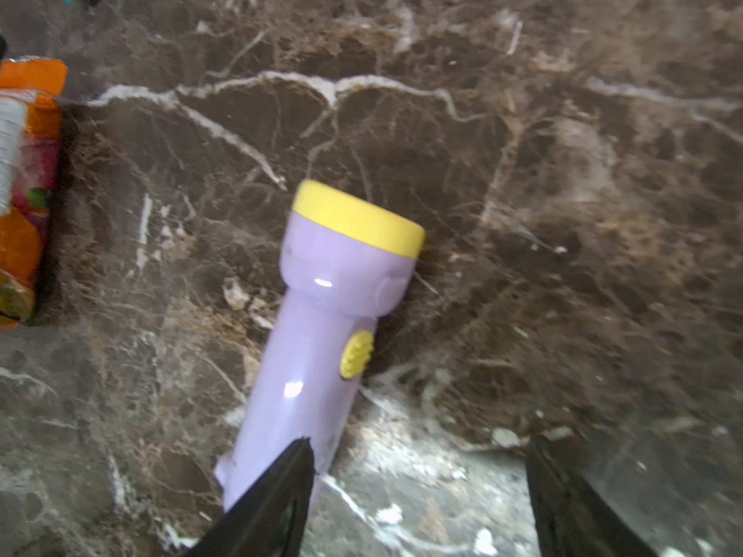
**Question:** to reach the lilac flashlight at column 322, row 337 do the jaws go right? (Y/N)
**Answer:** N

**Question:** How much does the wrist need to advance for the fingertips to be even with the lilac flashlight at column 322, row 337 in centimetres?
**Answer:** 2.0 cm

